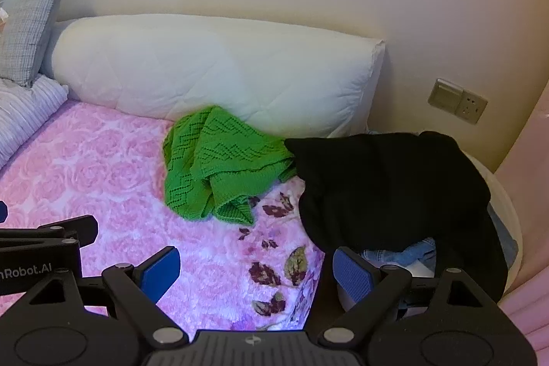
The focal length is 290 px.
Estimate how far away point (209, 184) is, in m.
0.614
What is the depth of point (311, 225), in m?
0.567
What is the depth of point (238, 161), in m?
0.612
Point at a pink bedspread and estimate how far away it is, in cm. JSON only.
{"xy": [93, 160], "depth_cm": 73.8}
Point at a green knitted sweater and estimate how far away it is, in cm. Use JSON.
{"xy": [219, 162], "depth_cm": 59.5}
